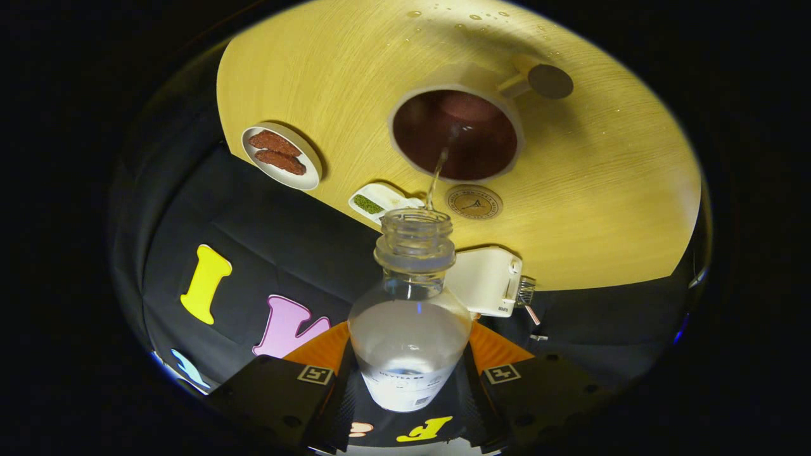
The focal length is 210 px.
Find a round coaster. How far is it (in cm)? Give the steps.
Position in the image: (474, 202)
Endpoints: (446, 199), (502, 206)
Size in the image = sqrt((502 - 446)**2 + (206 - 199)**2) = 56 px
Real size ~ 9.3 cm
Distance = focal length * real size / size in the image = 210 * 9.3 / 56 = 34.9 cm
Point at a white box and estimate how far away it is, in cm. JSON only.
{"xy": [486, 280], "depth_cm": 37.3}
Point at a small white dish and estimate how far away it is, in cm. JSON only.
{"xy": [377, 202], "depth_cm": 41.5}
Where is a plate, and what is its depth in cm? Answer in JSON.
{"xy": [282, 156], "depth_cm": 32.7}
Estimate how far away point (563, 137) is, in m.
0.153
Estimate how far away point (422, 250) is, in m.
0.087
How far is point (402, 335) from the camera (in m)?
0.084
